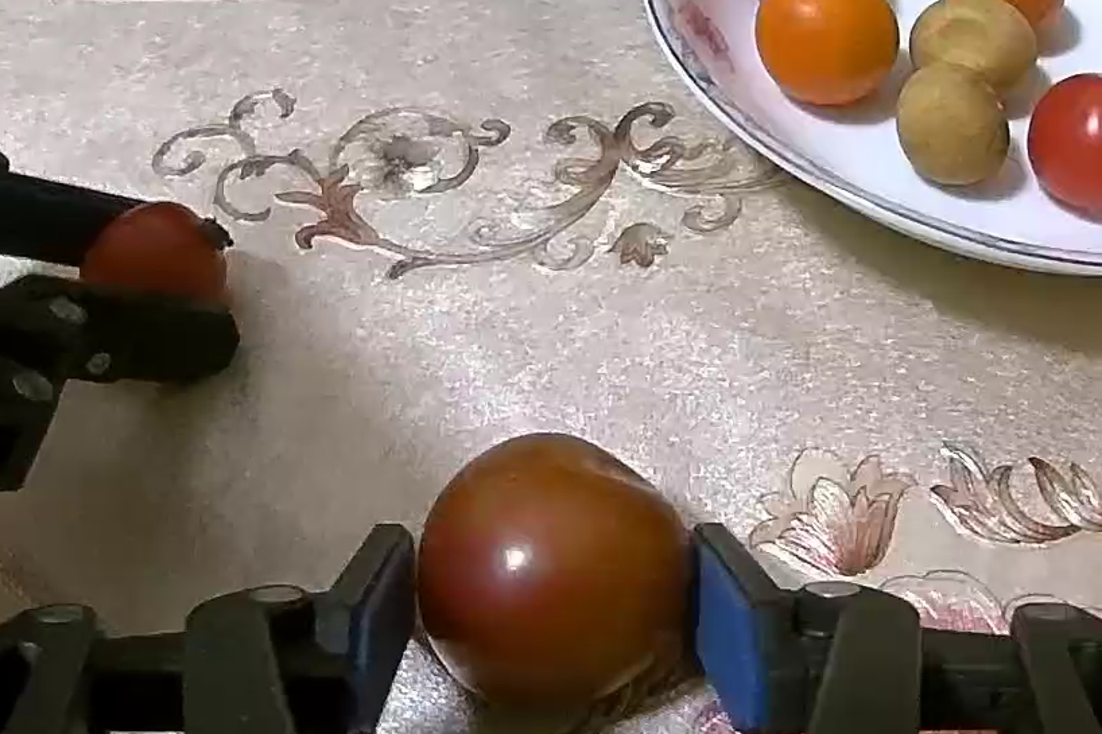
- Is the width of the darker brownish-red fruit at (550, 552) too great for fingers that open to 5 cm? (Y/N)
- N
- So to get the darker brownish-red fruit at (550, 552) to the patterned cloth at (348, 12), are we moving it closer to the camera or farther from the camera?
- farther
- Is the patterned cloth at (348, 12) found to the left or right of the darker brownish-red fruit at (550, 552) in this wrist-cam image?
- left
